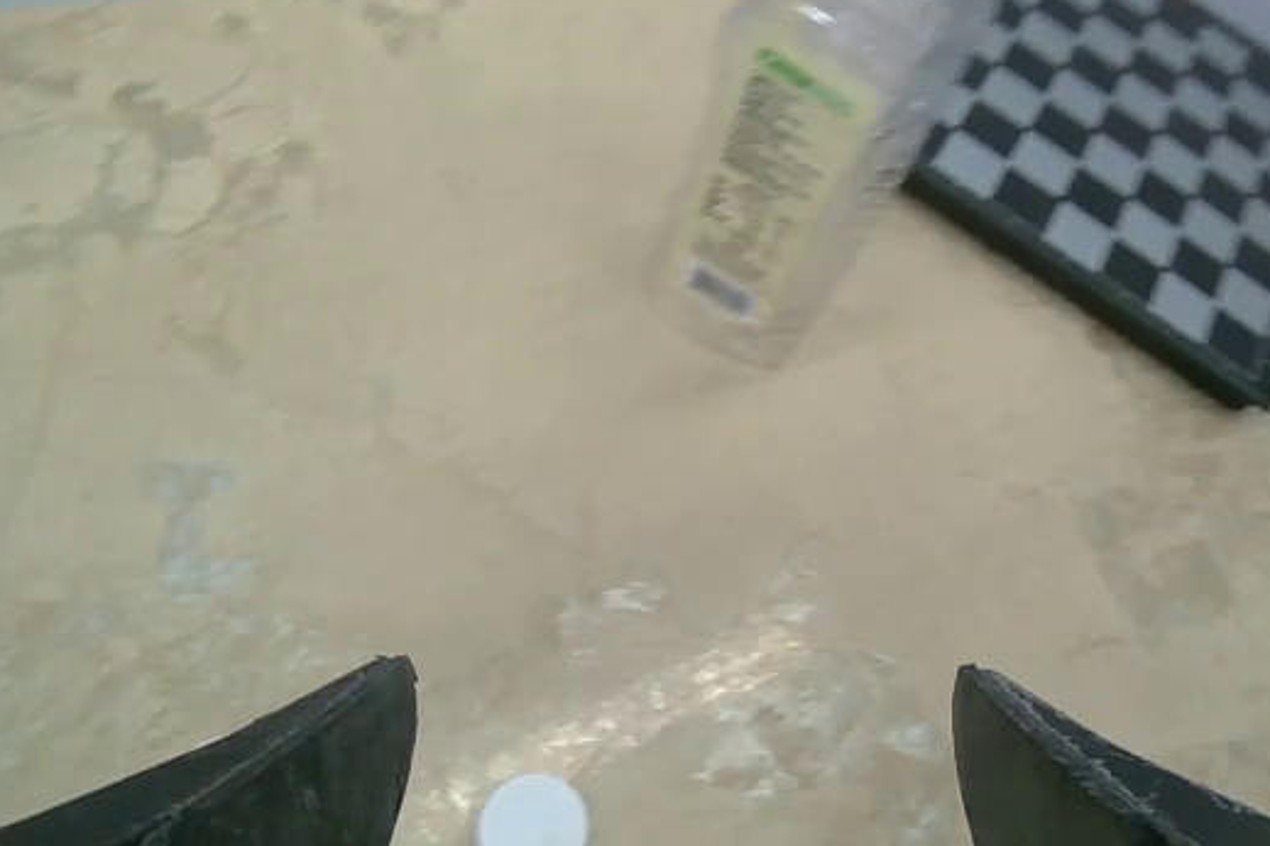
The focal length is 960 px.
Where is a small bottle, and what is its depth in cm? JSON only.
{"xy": [852, 28], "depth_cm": 30.1}
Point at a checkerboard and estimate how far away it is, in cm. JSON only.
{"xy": [1129, 147], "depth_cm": 57.3}
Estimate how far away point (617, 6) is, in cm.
52.5
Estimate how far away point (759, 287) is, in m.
0.401
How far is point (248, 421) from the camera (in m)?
0.373
